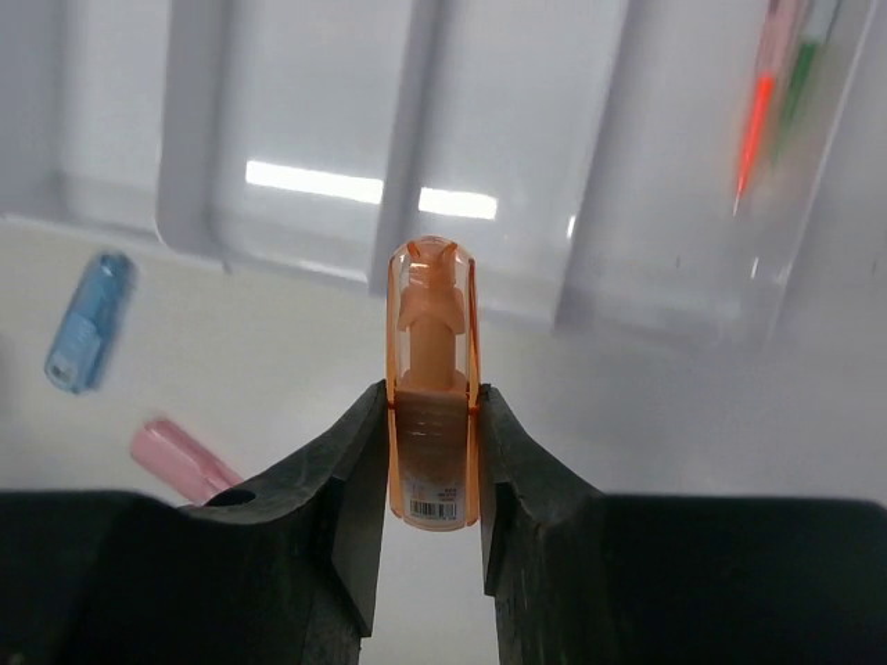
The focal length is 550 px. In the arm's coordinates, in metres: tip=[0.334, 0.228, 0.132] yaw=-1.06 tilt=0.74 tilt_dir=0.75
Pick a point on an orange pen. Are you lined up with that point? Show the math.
Orange pen: pixel (780, 40)
Where the gripper would land if it went straight down: (434, 398)
Offset right in the image ~ 0.112 m
Offset up in the image ~ 0.122 m
Image right, in the arm's axes = (cos(yaw), sin(yaw)) = (cos(-1.06), sin(-1.06)) = (0.489, -0.872)
Image up, in the arm's axes = (-sin(yaw), cos(yaw)) = (0.872, 0.489)
Move = offset right * image right + offset up * image up = 0.112 * (0.489, -0.872) + 0.122 * (0.872, 0.489) = (0.161, -0.038) m
Goal = tip + move = (0.334, 0.228) + (0.161, -0.038) = (0.495, 0.190) m
Length of the move = sqrt(0.161**2 + (-0.038)**2) = 0.165 m
Lined up (within 0.02 m)? 0.165 >= 0.02, so no
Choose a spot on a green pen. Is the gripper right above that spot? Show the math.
Green pen: pixel (811, 42)
Where the gripper would land if it went straight down: (434, 398)
Offset right in the image ~ 0.122 m
Offset up in the image ~ 0.120 m
Image right, in the arm's axes = (cos(yaw), sin(yaw)) = (cos(-1.06), sin(-1.06)) = (0.489, -0.872)
Image up, in the arm's axes = (-sin(yaw), cos(yaw)) = (0.872, 0.489)
Move = offset right * image right + offset up * image up = 0.122 * (0.489, -0.872) + 0.120 * (0.872, 0.489) = (0.164, -0.048) m
Goal = tip + move = (0.334, 0.228) + (0.164, -0.048) = (0.498, 0.180) m
Length of the move = sqrt(0.164**2 + (-0.048)**2) = 0.171 m
Lined up (within 0.02 m)? 0.171 >= 0.02, so no
